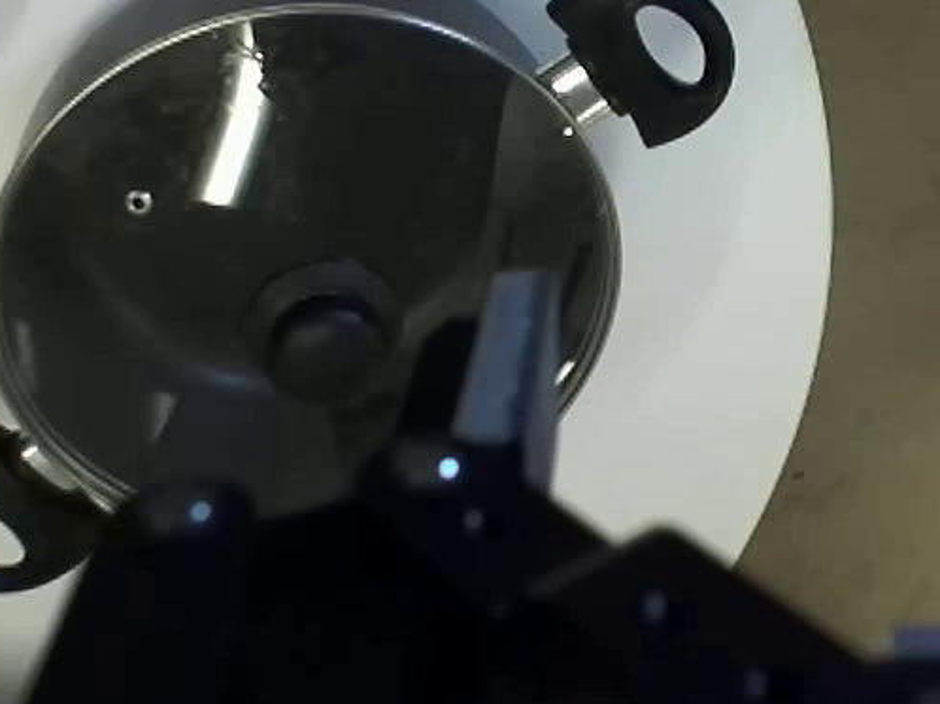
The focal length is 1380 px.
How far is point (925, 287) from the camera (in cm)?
181.0
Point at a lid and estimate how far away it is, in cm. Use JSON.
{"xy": [278, 197], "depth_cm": 52.3}
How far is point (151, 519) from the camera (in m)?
0.107
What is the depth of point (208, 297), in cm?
53.4
